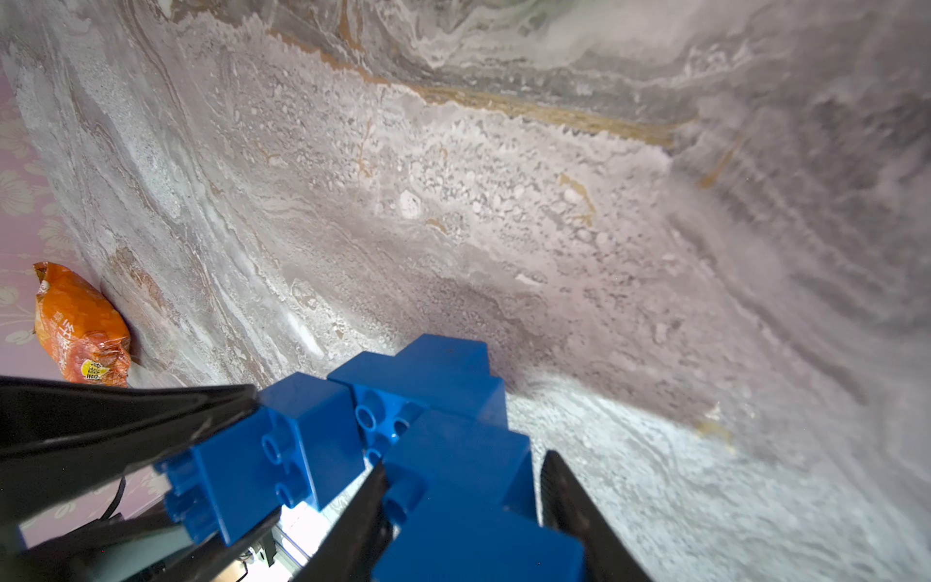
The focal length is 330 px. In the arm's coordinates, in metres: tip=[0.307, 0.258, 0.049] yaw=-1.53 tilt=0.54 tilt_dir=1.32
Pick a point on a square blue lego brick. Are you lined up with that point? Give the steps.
Square blue lego brick: at (312, 443)
Spot straight below the gripper: (518, 395)
Error right in the image ≈ -0.044 m
Error up in the image ≈ 0.005 m, ignoring height (the point only appears below the landing spot because of the viewpoint)
Image right, in the arm's axes = (cos(yaw), sin(yaw)) = (cos(-1.53), sin(-1.53)) = (0.041, -0.999)
Image up, in the arm's axes = (-sin(yaw), cos(yaw)) = (0.999, 0.041)
Move = error right × image right + error up × image up = -0.044 × (0.041, -0.999) + 0.005 × (0.999, 0.041) = (0.003, 0.044) m
Goal = tip + move = (0.307, 0.258) + (0.003, 0.044) = (0.310, 0.302) m
Length of the move = √(0.003² + 0.044²) = 0.044 m
Lined up (within 0.02 m)? 0.044 ≥ 0.02, so no
